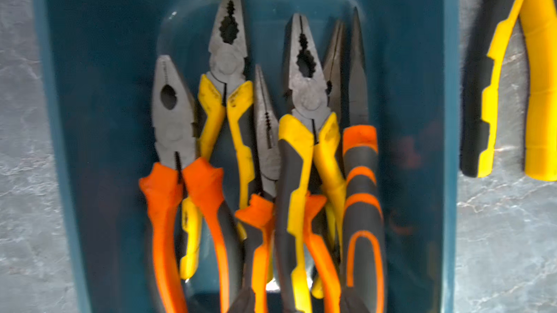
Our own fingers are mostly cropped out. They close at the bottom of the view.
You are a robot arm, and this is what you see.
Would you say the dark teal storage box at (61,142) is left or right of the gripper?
left
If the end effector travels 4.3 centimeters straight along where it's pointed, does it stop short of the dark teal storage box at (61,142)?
no
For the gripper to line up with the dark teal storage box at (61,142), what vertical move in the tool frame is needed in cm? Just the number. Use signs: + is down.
-5.2
